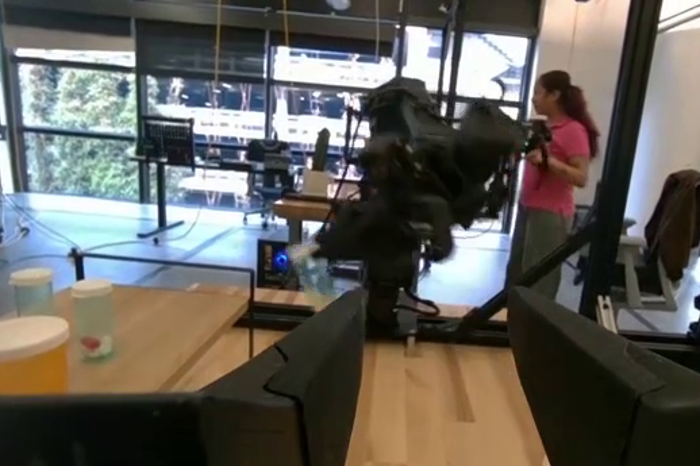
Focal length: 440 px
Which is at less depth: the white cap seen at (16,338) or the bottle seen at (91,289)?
white cap
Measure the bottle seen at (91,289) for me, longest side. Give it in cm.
6.2
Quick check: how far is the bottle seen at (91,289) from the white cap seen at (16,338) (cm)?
9.8
